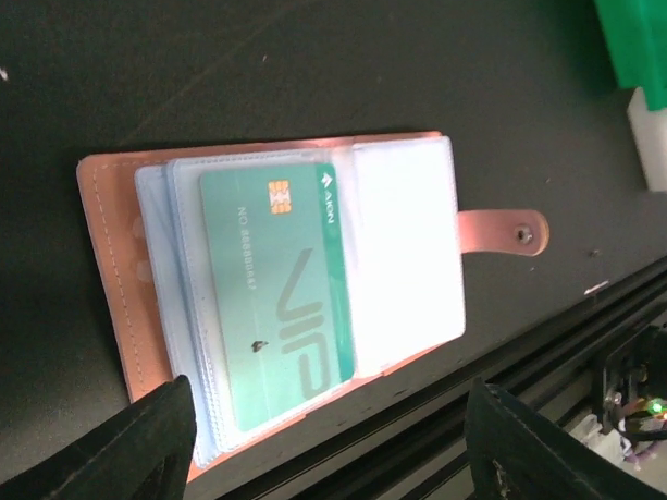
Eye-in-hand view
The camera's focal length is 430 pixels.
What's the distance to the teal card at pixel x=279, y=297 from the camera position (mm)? Around 144 mm.
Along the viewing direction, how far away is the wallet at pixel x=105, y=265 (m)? It's 0.117 m away.
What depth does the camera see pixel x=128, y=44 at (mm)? The camera is 122 mm from pixel x=128, y=44.
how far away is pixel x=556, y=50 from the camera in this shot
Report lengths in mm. Looks like 279 mm.
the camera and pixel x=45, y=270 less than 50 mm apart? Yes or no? no
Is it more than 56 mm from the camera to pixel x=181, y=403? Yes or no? yes
